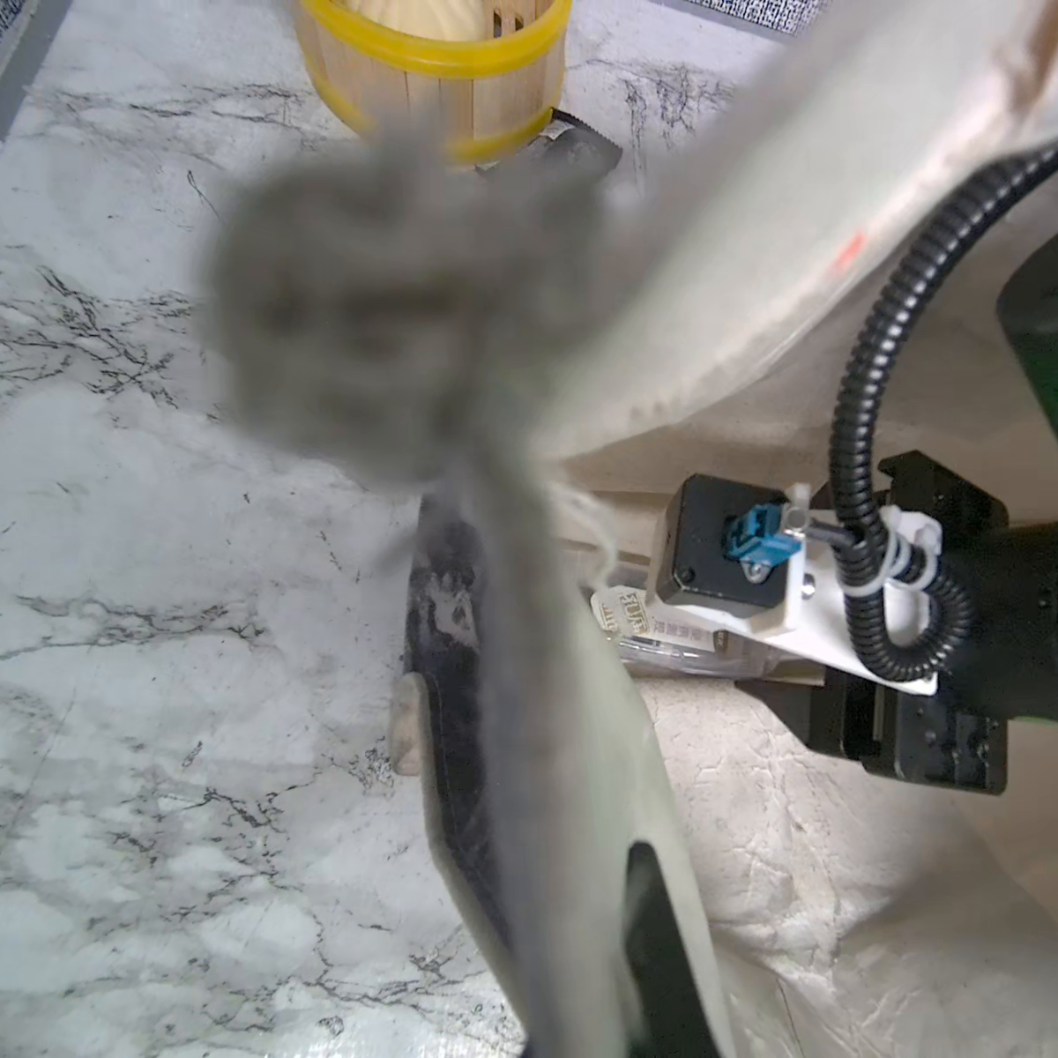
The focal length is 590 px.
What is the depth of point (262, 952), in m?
0.238
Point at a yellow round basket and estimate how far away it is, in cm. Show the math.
Position in the image: (483, 90)
Opposite edges: (312, 81), (562, 81)
Span in the image = 562 − 312 = 250 px
Physical span ≈ 14.4 cm
Distance from the camera = focal length × physical span ÷ span in the image = 590 × 14.4 ÷ 250 = 34.0 cm
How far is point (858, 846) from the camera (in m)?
0.271
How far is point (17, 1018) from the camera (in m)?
0.218
